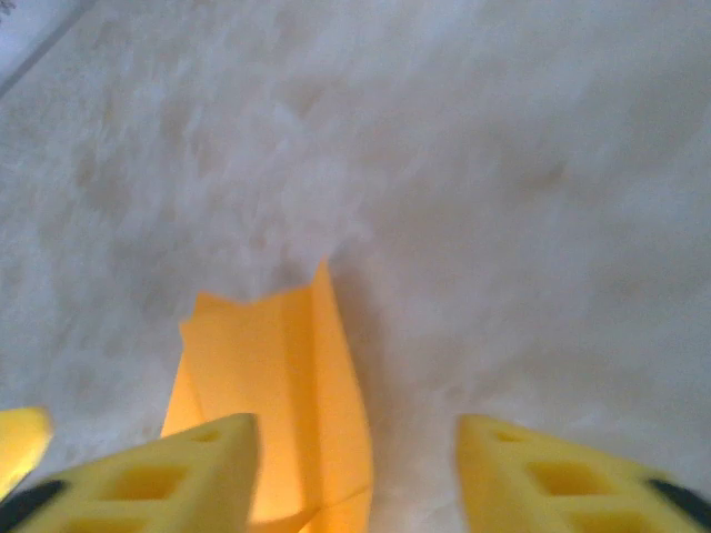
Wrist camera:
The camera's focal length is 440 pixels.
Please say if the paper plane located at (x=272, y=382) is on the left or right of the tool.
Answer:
left
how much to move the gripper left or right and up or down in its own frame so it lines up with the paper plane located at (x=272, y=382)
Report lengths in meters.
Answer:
left by 0.037 meters, down by 0.057 meters
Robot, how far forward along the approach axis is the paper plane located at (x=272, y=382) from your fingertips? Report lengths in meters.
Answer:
0.086 meters
